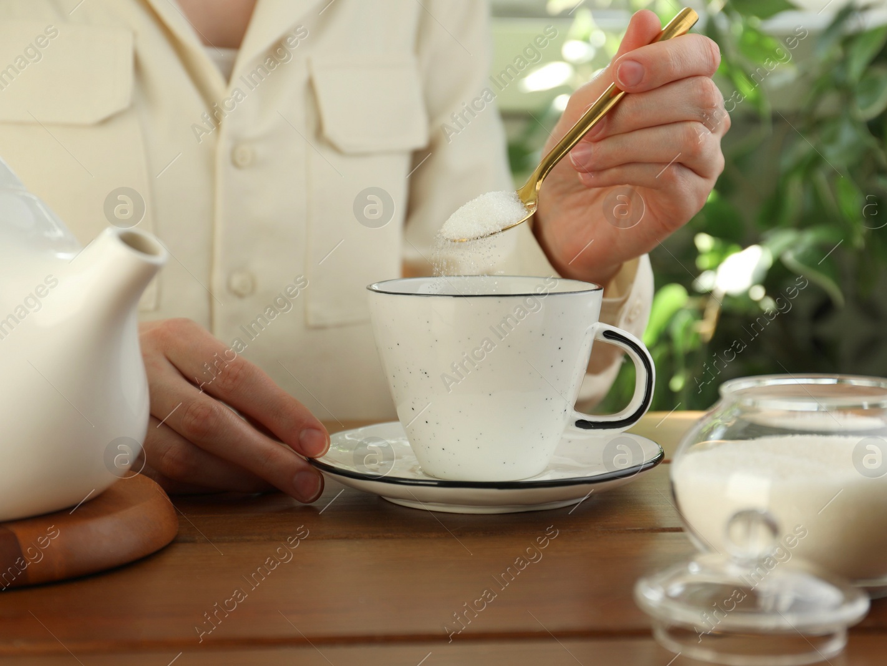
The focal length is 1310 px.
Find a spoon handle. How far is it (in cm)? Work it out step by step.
Pixel: (601, 107)
Opposite edges: (521, 196), (693, 11)
Size in pixels = √((693 - 521)² + (196 - 11)²) = 253 px
Physical size ≈ 11.3 cm
Distance from the camera = focal length × physical size / size in pixels = 1310 × 11.3 / 253 = 58.5 cm
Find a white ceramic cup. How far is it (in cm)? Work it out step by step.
Pixel: (495, 369)
Opposite edges: (382, 356), (653, 387)
Size in pixels = √((653 - 382)² + (387 - 356)²) = 273 px
Physical size ≈ 10.4 cm
Distance from the camera = focal length × physical size / size in pixels = 1310 × 10.4 / 273 = 49.9 cm
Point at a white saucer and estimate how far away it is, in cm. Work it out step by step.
Pixel: (534, 494)
Opposite edges: (309, 460), (657, 464)
Size in pixels = √((657 - 309)² + (464 - 460)²) = 348 px
Physical size ≈ 13.5 cm
Distance from the camera = focal length × physical size / size in pixels = 1310 × 13.5 / 348 = 50.8 cm
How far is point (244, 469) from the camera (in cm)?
51.9
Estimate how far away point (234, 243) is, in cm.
79.0
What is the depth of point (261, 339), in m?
0.821
